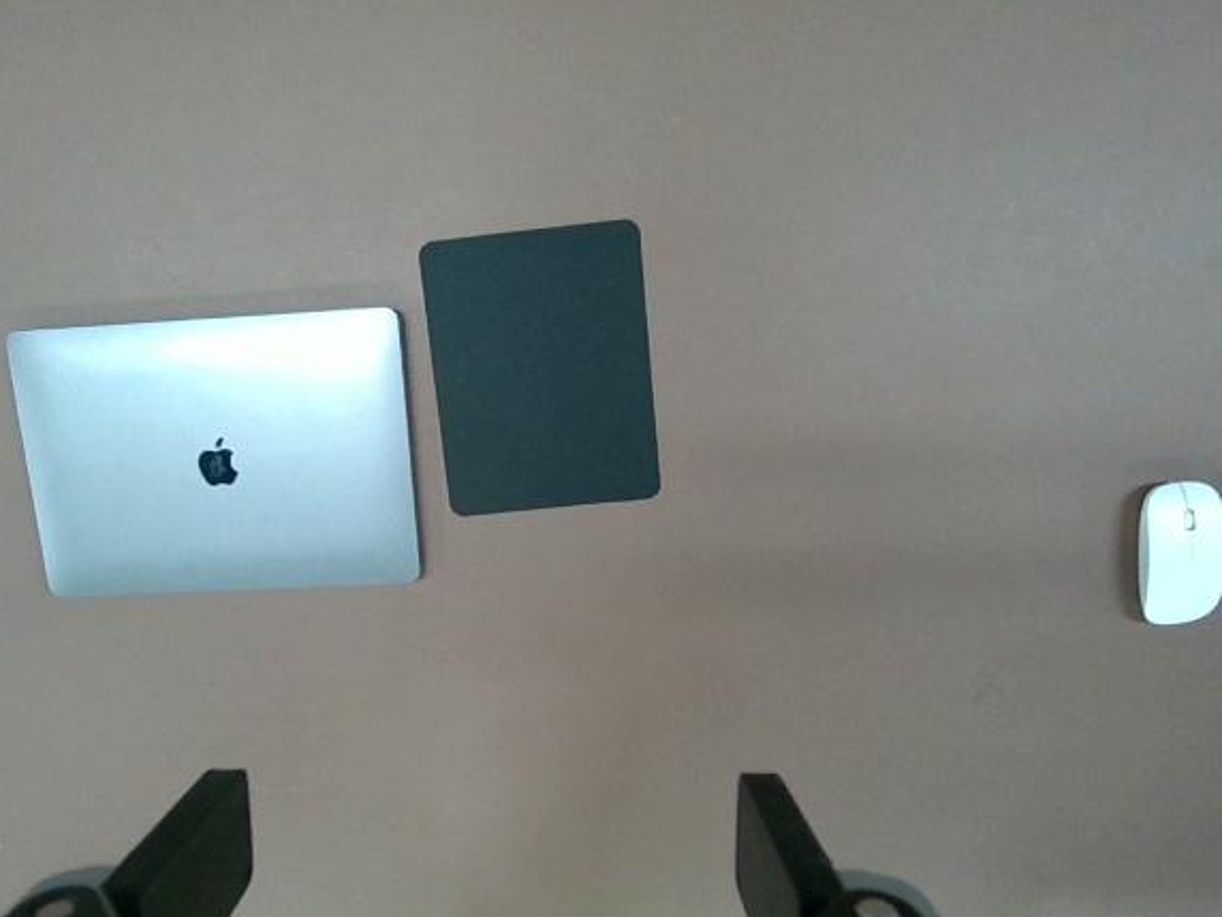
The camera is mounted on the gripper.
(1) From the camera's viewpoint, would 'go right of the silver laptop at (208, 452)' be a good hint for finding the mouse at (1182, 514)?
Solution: yes
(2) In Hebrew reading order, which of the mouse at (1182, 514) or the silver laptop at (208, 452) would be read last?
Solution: the silver laptop
